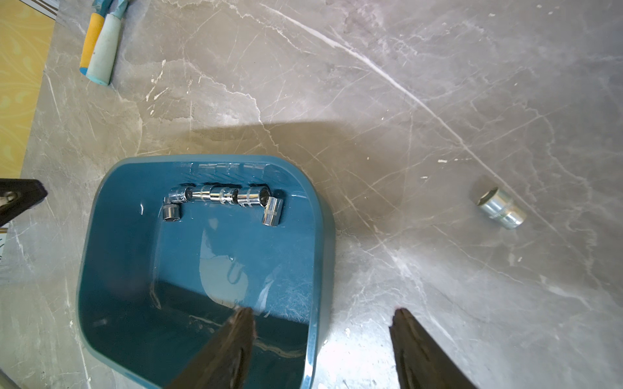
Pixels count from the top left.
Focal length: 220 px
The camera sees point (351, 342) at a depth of 0.180 m.
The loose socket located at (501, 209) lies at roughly 0.143 m from the camera.
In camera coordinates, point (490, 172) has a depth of 0.161 m.
